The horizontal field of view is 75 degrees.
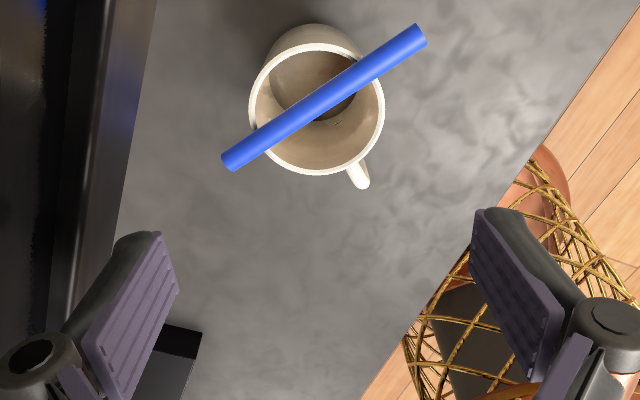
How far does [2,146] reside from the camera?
7.7cm

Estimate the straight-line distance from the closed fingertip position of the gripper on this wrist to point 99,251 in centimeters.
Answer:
7.5

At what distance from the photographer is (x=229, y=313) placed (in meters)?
0.48

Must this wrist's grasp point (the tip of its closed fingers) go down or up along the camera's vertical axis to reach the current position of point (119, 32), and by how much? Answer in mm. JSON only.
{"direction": "up", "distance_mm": 54}

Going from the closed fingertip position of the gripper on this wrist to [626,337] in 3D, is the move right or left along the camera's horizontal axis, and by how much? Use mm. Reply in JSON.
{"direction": "right", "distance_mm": 60}

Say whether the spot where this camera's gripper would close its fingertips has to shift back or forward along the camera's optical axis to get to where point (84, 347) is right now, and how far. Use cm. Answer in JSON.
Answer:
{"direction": "back", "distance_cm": 4.3}

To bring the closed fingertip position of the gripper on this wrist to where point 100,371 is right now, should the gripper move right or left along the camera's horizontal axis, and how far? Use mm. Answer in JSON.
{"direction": "left", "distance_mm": 51}

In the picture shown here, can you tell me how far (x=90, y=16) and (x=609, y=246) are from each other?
5.046 ft

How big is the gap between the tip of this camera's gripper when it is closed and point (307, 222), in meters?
0.28

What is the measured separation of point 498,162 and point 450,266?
127 millimetres

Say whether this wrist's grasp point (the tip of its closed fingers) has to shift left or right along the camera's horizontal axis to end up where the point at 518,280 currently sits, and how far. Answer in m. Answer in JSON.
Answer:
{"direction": "right", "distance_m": 0.049}

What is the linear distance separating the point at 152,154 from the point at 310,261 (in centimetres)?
18.9

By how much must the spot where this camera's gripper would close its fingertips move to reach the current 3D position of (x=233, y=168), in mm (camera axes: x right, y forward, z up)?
(-55, 132, 36)

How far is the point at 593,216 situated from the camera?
123.1cm

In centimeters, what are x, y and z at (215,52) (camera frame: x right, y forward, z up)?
(-8.3, 33.4, 11.8)

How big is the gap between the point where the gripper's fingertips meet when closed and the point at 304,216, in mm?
281

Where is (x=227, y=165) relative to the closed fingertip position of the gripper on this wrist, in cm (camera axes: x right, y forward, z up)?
(-5.9, 12.9, 3.8)

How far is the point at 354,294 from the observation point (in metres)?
0.47

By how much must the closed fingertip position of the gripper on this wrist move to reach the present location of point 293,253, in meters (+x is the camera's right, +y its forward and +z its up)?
(-0.028, 0.304, -0.040)

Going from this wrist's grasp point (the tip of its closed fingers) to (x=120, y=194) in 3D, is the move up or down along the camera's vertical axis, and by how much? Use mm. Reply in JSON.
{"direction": "up", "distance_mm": 18}
